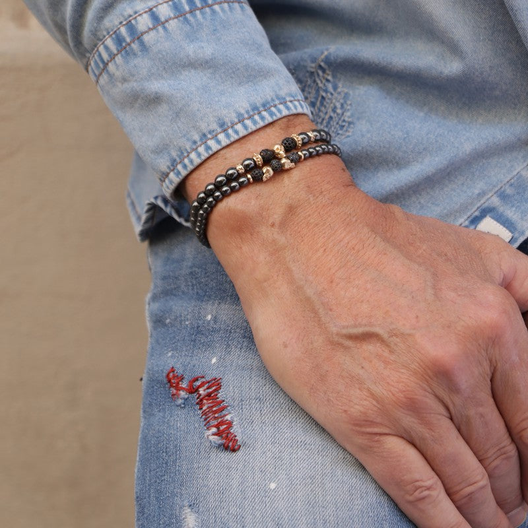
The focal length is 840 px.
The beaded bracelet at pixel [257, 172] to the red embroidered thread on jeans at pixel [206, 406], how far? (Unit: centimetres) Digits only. 10.3
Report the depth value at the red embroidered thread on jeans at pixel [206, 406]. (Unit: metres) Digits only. 0.361
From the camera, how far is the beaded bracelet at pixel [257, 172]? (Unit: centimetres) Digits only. 34.0
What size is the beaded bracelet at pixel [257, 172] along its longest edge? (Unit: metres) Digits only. 0.064
